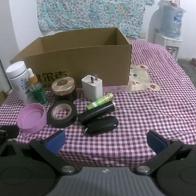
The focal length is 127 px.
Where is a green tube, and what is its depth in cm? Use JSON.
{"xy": [100, 100], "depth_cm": 27.6}
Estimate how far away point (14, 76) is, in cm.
23.5
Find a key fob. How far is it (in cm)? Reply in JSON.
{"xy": [102, 126], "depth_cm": 24.0}
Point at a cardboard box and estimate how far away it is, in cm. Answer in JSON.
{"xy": [83, 65], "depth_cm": 28.8}
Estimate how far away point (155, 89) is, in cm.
33.3
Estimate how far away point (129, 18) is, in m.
1.195
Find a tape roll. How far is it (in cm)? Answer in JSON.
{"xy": [62, 113], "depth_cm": 28.6}
